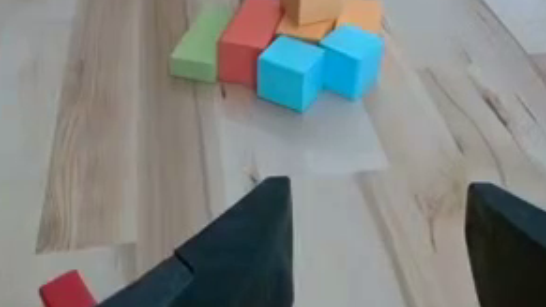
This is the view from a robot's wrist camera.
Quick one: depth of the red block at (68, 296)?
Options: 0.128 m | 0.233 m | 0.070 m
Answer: 0.233 m
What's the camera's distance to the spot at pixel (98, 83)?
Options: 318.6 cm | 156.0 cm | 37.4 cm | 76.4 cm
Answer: 37.4 cm
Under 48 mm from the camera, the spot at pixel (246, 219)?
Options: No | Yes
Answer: No
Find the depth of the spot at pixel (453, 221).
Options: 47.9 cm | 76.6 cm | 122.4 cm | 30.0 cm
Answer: 30.0 cm
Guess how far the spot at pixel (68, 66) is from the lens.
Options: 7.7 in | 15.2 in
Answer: 15.2 in
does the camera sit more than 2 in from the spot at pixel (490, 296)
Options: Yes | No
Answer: Yes
